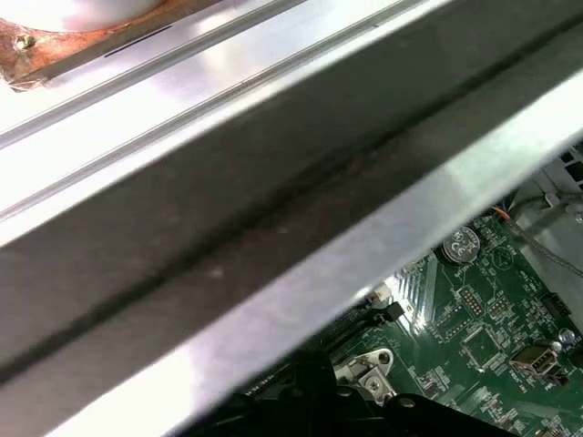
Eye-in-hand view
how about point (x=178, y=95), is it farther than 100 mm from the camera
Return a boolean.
true
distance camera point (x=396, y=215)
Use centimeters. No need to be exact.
Looks like 3 cm.
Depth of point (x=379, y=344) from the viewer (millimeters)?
175 mm.
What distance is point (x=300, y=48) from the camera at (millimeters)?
I'd estimate 227 mm.
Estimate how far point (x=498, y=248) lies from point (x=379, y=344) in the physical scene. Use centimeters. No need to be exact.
Roughly 8 cm in a straight line.
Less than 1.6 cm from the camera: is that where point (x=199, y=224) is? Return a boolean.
false
